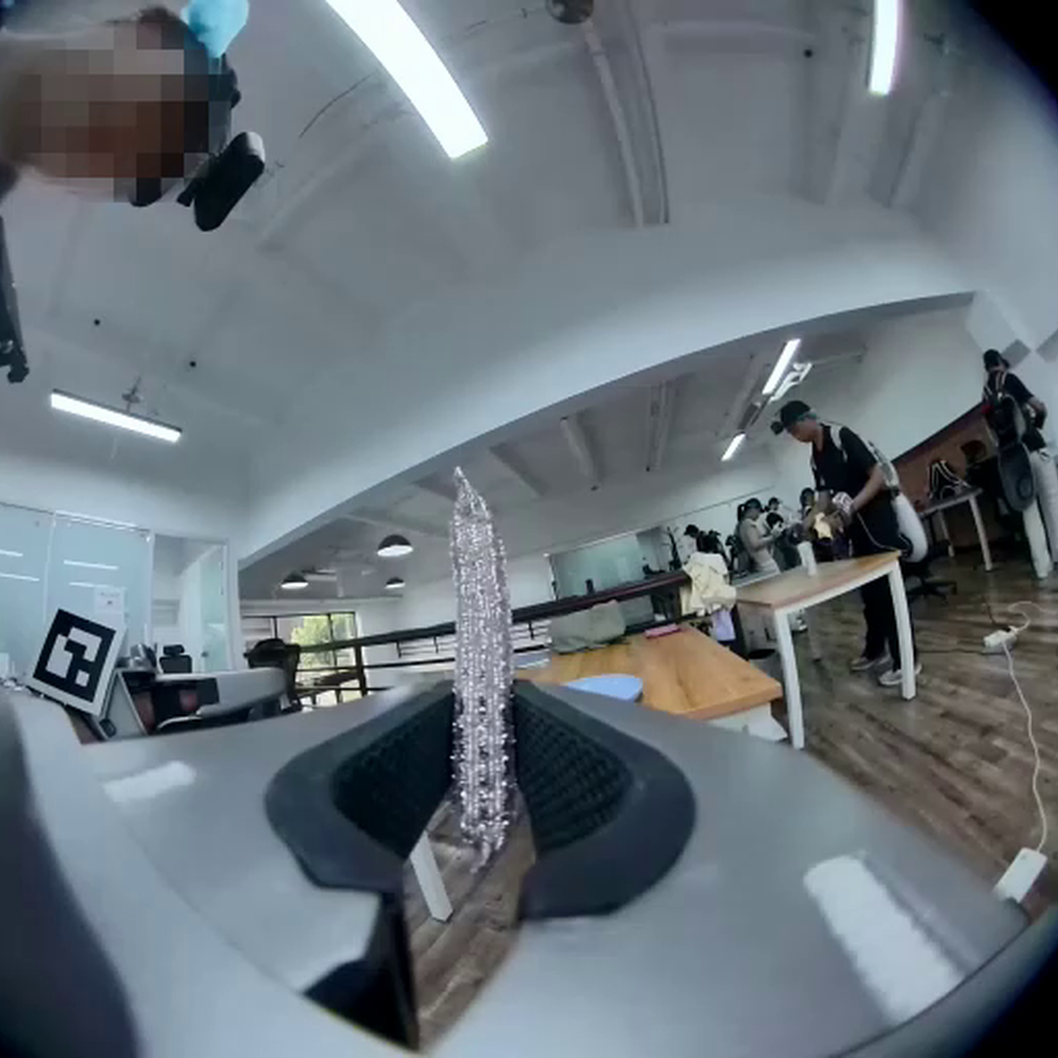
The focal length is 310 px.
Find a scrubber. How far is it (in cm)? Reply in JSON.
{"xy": [480, 662], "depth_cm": 9.9}
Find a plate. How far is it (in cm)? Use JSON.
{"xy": [604, 685], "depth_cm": 71.9}
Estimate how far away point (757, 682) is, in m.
0.451
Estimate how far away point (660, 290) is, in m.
1.618
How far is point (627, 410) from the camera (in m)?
4.216
